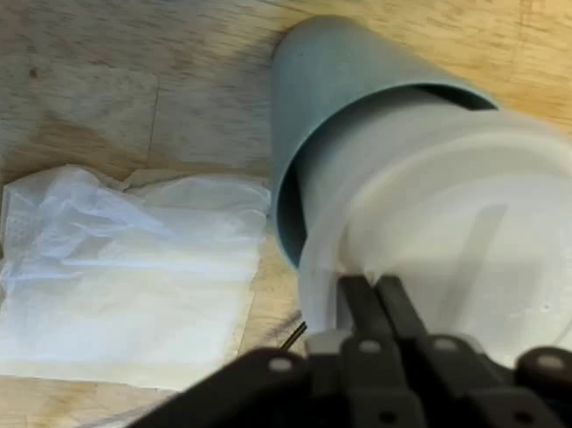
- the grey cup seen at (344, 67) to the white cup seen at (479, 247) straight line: 3.4 in
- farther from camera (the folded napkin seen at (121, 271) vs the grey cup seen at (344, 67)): The folded napkin
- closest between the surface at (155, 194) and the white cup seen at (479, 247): The white cup seen at (479, 247)
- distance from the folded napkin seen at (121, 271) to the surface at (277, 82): 6.0 in
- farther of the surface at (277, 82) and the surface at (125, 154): The surface at (125, 154)
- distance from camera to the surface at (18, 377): 16.1 in
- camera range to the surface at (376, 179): 6.5 in
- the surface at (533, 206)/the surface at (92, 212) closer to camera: The surface at (533, 206)
